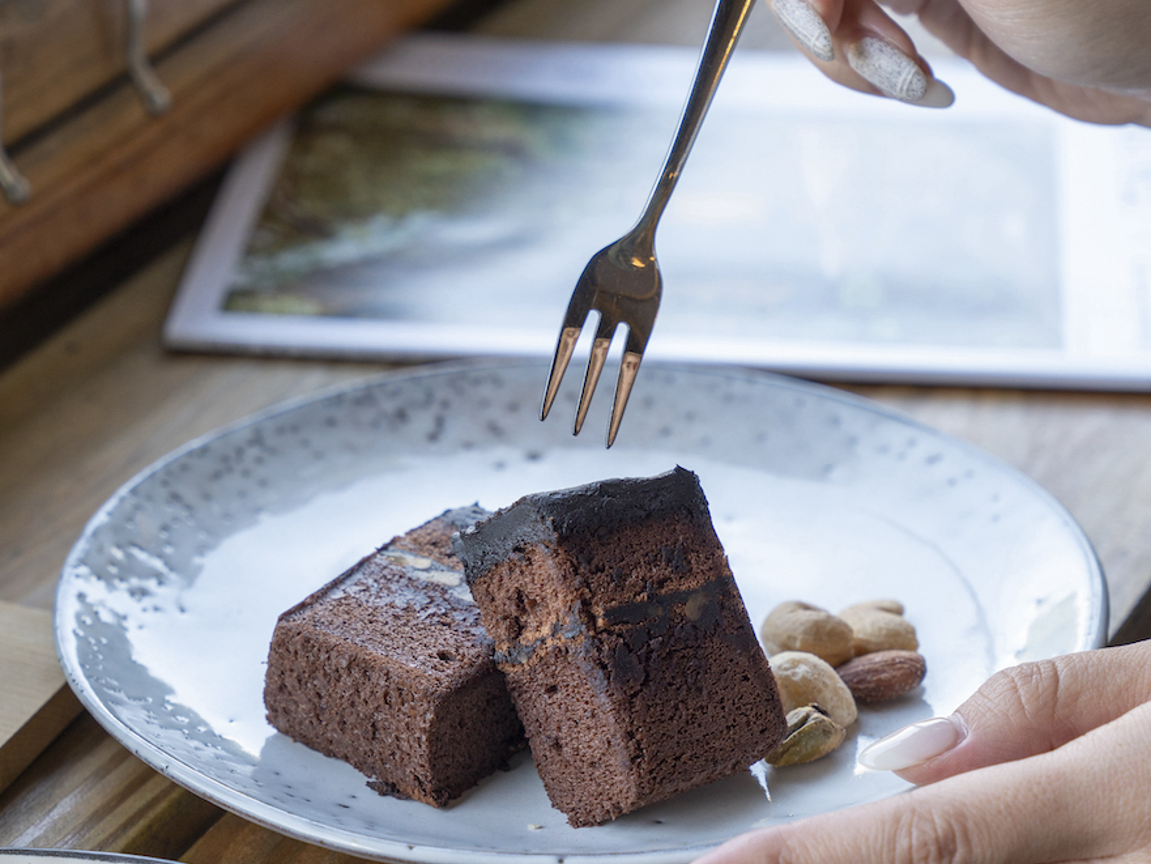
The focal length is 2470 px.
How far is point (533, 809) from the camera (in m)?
0.456
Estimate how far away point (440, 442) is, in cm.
55.4
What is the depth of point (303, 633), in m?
0.467
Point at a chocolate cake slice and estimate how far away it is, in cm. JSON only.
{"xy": [621, 642], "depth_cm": 45.0}
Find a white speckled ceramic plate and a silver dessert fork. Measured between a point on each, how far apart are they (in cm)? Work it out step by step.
White speckled ceramic plate: at (489, 445), depth ≈ 55.4 cm
Silver dessert fork: at (631, 256), depth ≈ 51.7 cm
Gap in the image plane ≈ 4.9 cm
Depth gap = 55.4 - 51.7 = 3.7 cm
Straight-line distance = √(gap in the image plane² + depth gap²) = √(4.9² + 3.7²) = 6.1 cm
